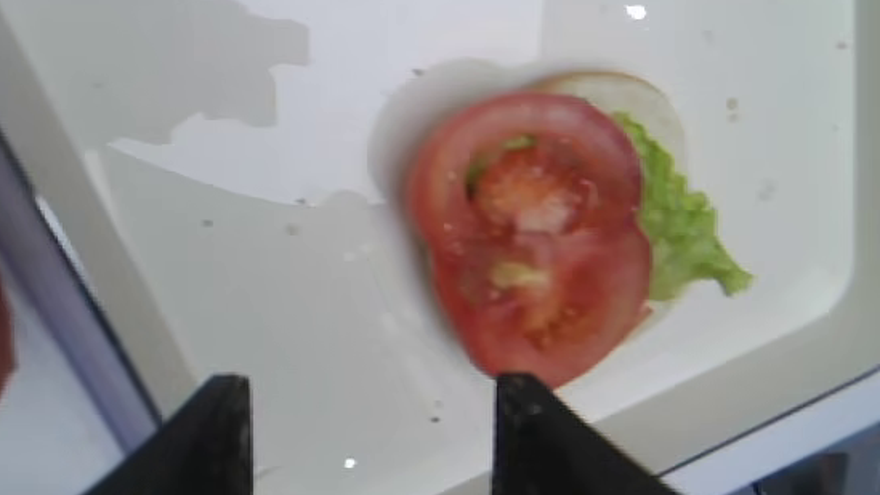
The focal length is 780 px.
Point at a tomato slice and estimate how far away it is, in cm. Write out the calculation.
Position in the image: (544, 303)
Opposite edges: (451, 319), (644, 302)
Size in pixels = sqrt((644 - 451)^2 + (319 - 302)^2) = 194 px
Physical size: about 5.6 cm
Distance from the camera = focal length * physical size / size in pixels = 780 * 5.6 / 194 = 22.5 cm
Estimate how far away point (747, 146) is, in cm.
25.4
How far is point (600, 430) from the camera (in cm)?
28.2
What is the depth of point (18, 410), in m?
0.219
